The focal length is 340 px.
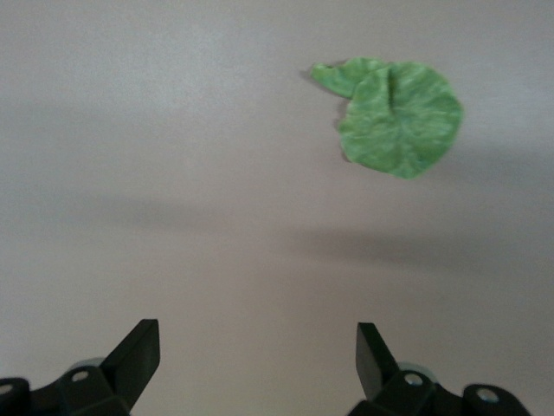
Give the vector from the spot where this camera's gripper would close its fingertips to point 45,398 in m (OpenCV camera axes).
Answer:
(-0.061, -0.006, -0.063)

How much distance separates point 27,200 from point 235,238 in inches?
9.66

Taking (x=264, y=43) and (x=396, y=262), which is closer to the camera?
(x=264, y=43)

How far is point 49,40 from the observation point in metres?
0.331

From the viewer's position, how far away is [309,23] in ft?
1.006

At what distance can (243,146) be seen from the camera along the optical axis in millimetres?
344

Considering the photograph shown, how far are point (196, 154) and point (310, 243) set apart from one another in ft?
0.506

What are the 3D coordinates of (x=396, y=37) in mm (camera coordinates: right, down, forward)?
(107, -158, 303)

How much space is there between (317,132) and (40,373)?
1.604 feet

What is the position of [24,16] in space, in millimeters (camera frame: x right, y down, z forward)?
(-250, -190, 327)

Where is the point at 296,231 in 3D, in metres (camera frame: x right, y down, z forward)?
(0.018, 0.022, 0.364)

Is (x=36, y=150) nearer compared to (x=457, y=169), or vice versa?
(x=457, y=169)

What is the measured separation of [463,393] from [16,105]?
0.452m

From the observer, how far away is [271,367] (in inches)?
16.43

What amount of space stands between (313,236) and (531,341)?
0.275 m

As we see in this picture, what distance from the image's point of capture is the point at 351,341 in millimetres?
396

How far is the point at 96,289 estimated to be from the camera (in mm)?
409

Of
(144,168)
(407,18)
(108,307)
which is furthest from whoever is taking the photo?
(108,307)

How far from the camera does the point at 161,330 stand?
0.417m

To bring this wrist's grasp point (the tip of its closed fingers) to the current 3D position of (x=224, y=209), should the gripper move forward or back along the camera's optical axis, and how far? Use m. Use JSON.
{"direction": "forward", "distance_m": 0.200}

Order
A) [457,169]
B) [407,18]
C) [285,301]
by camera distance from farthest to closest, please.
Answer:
[285,301], [457,169], [407,18]

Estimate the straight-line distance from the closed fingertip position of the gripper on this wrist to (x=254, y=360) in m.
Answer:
0.281

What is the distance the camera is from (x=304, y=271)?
377 millimetres

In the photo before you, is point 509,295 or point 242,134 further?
point 509,295

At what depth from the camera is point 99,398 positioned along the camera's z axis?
92 millimetres

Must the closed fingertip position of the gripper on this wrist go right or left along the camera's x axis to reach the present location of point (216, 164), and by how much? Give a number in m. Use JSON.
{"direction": "left", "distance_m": 0.055}

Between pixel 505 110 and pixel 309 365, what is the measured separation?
13.71 inches
